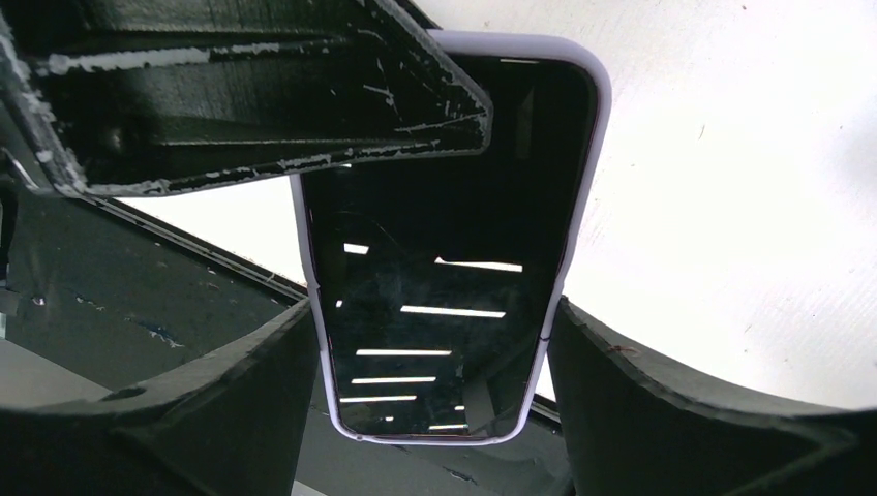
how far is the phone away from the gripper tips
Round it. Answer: About 3 cm.
